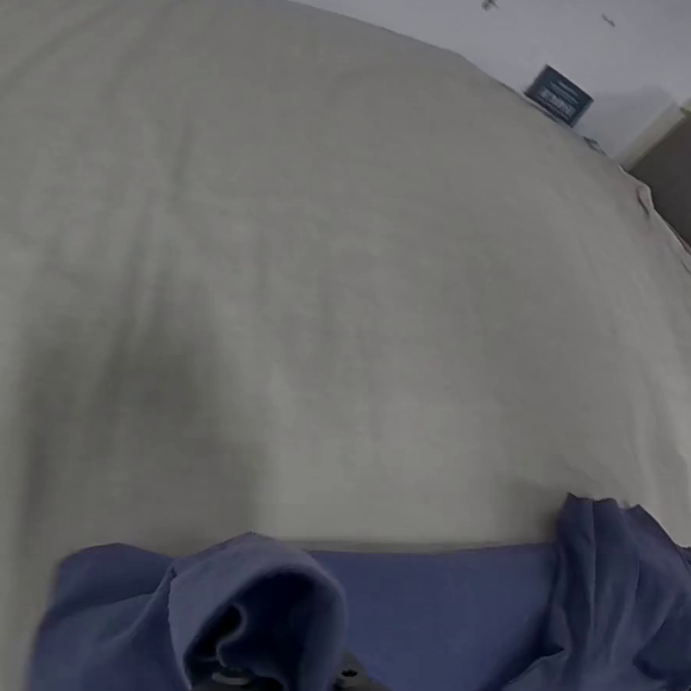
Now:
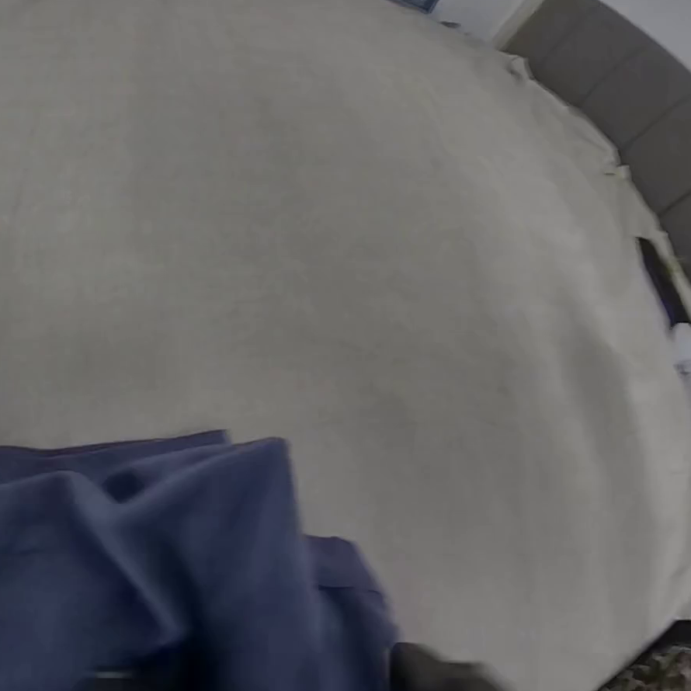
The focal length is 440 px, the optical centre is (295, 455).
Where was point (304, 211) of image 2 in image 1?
[561, 380]
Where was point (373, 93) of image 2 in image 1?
[575, 260]
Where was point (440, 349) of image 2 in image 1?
[617, 479]
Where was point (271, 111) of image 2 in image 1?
[532, 285]
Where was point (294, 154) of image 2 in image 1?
[551, 330]
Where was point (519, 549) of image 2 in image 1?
hidden
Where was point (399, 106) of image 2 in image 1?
[589, 273]
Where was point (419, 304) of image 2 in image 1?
[609, 449]
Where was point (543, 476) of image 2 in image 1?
hidden
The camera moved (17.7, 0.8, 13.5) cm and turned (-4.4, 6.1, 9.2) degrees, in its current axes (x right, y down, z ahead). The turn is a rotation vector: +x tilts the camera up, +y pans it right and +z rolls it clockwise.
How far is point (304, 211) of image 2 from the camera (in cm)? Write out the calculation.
Same point in image 1: (561, 380)
Lens distortion: too large to triangulate
Depth: about 21.9 cm
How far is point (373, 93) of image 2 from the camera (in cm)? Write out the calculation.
Same point in image 1: (575, 260)
Lens distortion: too large to triangulate
Depth: about 30.4 cm
